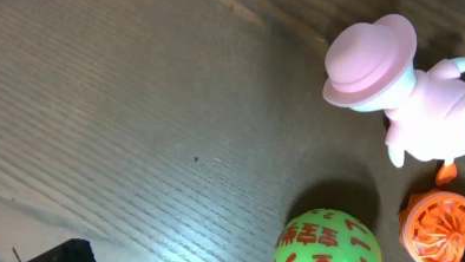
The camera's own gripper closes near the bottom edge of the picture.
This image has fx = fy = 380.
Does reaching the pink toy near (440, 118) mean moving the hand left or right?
right
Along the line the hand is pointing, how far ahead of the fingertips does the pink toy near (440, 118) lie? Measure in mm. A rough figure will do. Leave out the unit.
131
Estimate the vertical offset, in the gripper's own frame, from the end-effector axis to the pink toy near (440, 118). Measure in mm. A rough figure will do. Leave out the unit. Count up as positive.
-22
